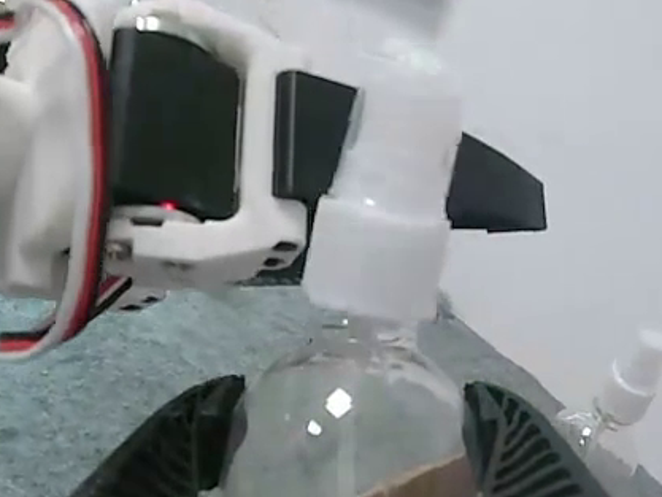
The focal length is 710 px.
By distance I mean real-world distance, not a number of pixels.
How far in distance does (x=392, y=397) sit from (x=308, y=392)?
0.046ft

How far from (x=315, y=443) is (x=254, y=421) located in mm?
12

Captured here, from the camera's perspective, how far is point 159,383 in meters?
0.393

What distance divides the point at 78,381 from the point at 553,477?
1.041ft

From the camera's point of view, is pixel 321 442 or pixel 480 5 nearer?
pixel 321 442

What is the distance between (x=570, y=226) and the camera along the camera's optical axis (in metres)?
0.552

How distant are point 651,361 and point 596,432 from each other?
0.047 meters

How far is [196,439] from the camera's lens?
118 millimetres

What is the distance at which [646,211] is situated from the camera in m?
0.510

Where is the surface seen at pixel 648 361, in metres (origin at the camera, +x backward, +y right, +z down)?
(-0.296, 0.134, 0.048)

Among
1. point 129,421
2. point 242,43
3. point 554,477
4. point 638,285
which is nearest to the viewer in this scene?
point 554,477

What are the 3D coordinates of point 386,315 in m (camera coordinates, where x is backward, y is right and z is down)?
(-0.112, 0.009, 0.011)

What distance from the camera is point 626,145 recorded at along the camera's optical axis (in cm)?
52.8

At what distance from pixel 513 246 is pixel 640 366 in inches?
11.73

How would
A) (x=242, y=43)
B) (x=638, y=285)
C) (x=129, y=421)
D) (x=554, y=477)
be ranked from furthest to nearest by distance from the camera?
(x=638, y=285)
(x=129, y=421)
(x=242, y=43)
(x=554, y=477)

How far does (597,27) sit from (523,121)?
9.2cm

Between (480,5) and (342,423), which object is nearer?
(342,423)

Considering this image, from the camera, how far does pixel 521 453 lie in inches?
4.23

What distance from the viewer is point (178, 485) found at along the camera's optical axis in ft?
0.352

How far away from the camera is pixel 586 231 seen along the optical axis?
1.780ft

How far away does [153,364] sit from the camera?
0.405 m

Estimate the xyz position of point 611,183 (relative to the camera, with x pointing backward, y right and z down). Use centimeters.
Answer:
(-53.2, 21.3, -4.9)
